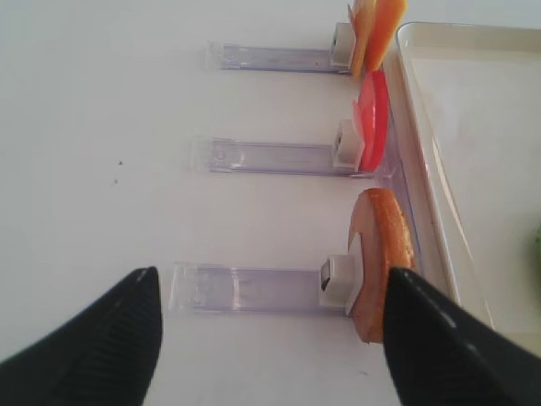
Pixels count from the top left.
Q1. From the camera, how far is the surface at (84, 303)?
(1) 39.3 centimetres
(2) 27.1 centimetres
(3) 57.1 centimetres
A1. 2

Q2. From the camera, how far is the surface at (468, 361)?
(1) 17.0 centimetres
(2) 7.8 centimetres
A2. 2

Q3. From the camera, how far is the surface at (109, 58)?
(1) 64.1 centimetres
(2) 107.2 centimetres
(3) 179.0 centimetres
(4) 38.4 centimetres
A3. 4

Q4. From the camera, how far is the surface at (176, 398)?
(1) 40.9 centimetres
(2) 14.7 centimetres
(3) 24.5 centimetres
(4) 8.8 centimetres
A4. 3

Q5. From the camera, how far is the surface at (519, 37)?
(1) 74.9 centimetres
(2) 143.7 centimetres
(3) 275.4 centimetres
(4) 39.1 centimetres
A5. 4

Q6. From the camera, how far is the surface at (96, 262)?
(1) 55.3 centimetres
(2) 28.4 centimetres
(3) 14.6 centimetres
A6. 2

